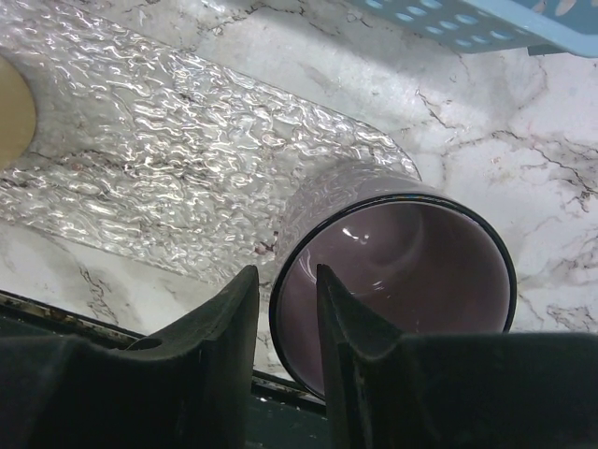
Tell me whether the purple cup at (414, 254) is left or right of the end effector.
right

Still short of the purple cup at (414, 254) after the jaws advance 0.02 m straight ahead?
Yep.

